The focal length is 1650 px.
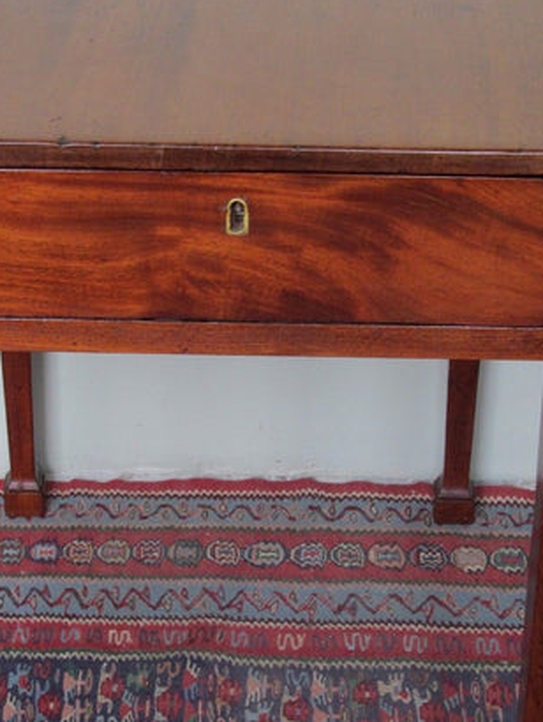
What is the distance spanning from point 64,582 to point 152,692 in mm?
232

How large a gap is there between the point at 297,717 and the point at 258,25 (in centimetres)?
87

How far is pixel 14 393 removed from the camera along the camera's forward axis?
208 centimetres

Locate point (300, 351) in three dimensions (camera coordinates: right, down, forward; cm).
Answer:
(2, -1, 125)

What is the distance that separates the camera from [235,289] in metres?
1.21

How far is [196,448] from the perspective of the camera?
222 cm

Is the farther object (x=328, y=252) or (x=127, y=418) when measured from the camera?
(x=127, y=418)

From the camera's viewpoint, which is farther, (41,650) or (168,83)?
(41,650)

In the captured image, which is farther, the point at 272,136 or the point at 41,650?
the point at 41,650

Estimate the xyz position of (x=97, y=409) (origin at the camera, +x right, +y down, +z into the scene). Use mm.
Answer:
(-232, 65, 2194)

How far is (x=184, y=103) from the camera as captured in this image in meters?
1.19

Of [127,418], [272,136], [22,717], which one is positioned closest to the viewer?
[272,136]

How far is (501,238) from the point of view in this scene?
3.90 feet

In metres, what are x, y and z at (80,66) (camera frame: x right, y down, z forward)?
(-0.14, -0.22, 1.24)

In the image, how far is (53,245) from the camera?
1.20m

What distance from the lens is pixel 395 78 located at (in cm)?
124

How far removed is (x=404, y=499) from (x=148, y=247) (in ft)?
3.54

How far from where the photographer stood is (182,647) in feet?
6.40

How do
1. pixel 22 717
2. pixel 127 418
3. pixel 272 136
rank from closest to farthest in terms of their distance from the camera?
pixel 272 136 → pixel 22 717 → pixel 127 418

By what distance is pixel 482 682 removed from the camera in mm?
1915

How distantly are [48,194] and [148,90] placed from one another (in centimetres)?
11

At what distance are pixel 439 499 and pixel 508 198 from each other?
3.35 feet

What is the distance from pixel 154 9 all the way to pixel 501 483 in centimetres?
111
